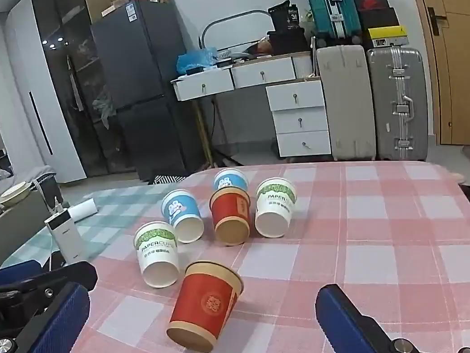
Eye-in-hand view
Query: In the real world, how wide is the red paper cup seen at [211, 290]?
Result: 5.3 centimeters or so.
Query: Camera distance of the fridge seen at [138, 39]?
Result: It's 169.6 centimeters away.
